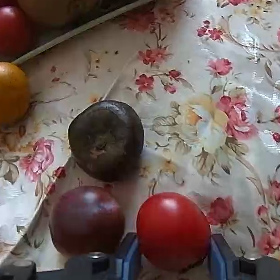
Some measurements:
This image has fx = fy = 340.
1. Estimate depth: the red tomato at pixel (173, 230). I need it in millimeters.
approx. 125 mm
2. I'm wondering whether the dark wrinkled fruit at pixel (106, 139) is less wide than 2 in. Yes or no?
yes
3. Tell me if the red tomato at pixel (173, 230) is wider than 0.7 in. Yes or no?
yes
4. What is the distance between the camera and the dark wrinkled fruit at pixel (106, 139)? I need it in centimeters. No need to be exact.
approx. 16 cm
